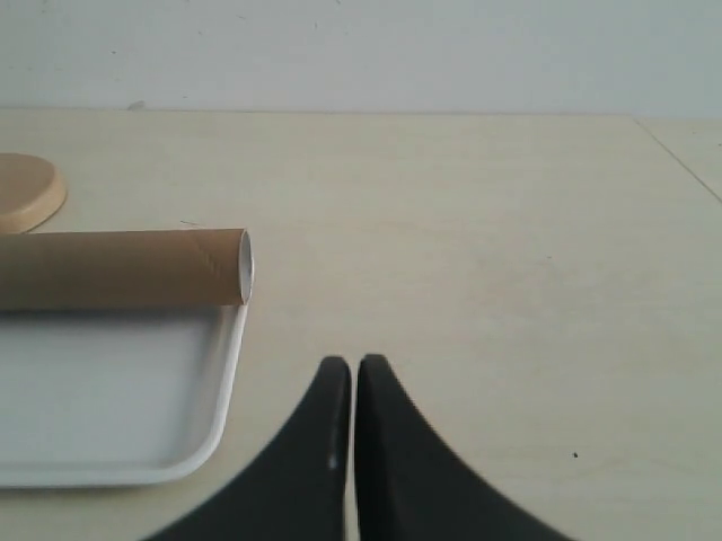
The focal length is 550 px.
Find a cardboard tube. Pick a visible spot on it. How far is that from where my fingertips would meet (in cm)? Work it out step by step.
Where the fingertips would meet: at (356, 395), depth ≈ 12.0 cm
Cardboard tube: at (126, 269), depth ≈ 34.3 cm
Ahead = object depth − fingertip depth = 34.3 − 12.0 = 22.3 cm
Right of the fingertips ≈ -14.2 cm
Down from the fingertips ≈ -1.8 cm
Distance = √(ahead² + right² + down²) = √(22.3² + (-14.2)² + (-1.8)²) = 26.5 cm
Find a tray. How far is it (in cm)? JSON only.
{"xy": [116, 397], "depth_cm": 32.6}
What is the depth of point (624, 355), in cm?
36.2
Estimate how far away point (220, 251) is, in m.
0.348
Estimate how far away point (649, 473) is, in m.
0.294
